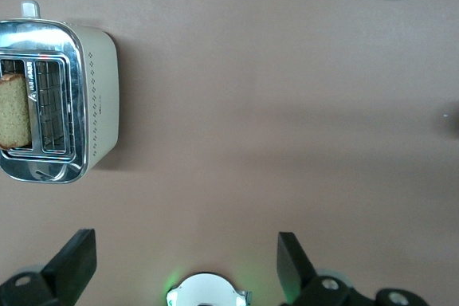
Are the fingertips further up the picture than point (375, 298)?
yes
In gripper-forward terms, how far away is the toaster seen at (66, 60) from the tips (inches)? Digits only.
11.4
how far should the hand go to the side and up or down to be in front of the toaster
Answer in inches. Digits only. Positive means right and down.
[-7.5, -5.5]
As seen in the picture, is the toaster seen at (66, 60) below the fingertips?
no
